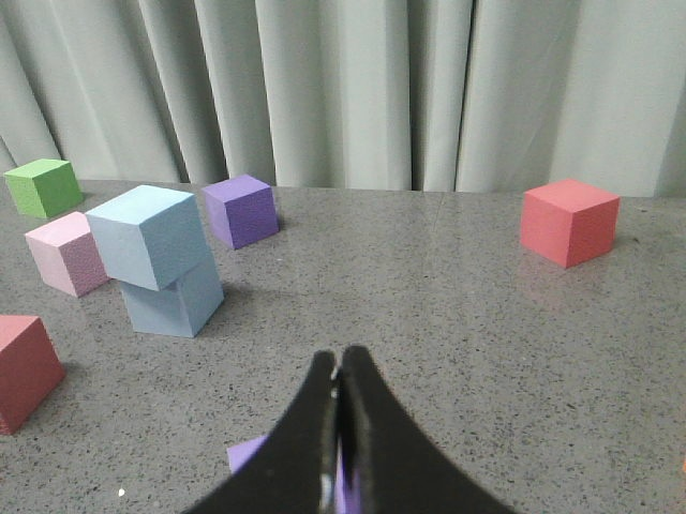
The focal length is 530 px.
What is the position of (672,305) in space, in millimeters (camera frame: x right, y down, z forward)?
(278, 51, 445)

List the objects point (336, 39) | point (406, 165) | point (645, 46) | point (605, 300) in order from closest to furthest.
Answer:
point (605, 300)
point (645, 46)
point (336, 39)
point (406, 165)

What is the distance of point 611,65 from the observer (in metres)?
0.591

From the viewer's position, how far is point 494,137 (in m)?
0.646

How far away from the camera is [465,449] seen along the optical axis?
33.7cm

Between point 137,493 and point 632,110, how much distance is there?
610 millimetres

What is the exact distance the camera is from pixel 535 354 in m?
0.407

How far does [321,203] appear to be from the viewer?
68.8cm

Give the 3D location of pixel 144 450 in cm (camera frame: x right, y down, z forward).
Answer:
(-13.2, 13.9, 35.9)

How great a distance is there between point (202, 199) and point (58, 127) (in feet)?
0.981

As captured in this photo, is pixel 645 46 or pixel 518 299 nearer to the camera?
pixel 518 299

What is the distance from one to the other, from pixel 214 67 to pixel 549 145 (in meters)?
0.447

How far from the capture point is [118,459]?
1.160 feet

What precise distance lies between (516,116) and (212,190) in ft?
1.215

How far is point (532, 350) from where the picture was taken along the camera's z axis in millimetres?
411

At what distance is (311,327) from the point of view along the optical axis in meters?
0.461

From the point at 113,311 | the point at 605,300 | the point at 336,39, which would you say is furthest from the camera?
the point at 336,39

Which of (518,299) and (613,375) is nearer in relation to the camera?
(613,375)

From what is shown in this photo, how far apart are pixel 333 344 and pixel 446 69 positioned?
1.178 feet

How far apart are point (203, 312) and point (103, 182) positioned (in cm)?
45.5

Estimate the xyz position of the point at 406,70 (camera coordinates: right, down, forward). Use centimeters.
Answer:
(8.1, -21.1, 64.1)

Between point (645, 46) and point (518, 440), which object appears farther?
point (645, 46)

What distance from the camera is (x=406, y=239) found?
0.585 meters
